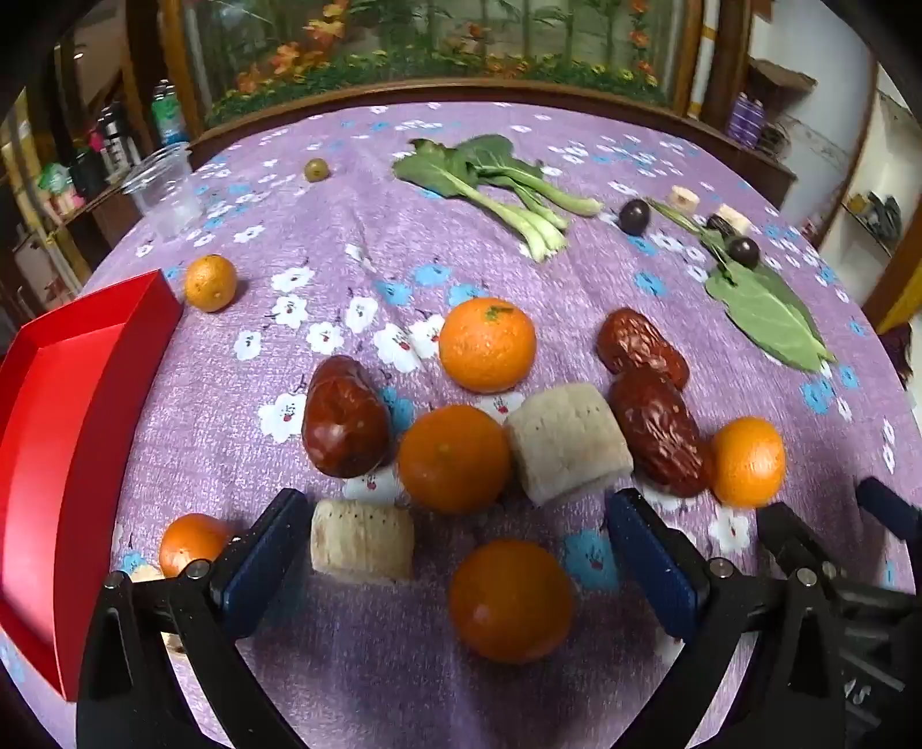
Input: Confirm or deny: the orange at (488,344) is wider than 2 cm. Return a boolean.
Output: True
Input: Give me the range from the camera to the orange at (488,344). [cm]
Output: 12.0 cm, roughly.
